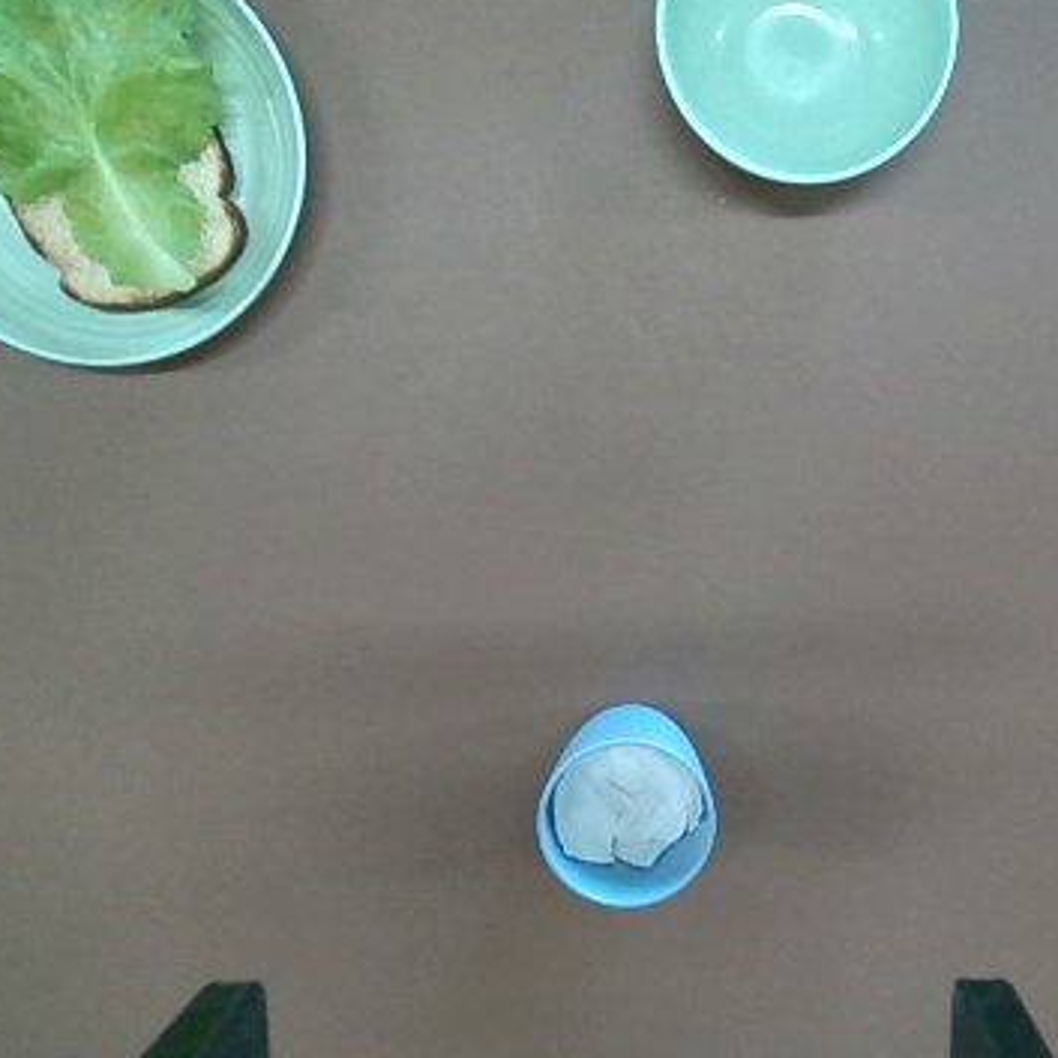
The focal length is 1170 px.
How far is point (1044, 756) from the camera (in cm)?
62.3
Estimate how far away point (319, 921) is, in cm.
62.4
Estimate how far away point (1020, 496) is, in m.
0.601
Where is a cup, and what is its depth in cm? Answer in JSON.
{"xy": [621, 885], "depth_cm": 53.3}
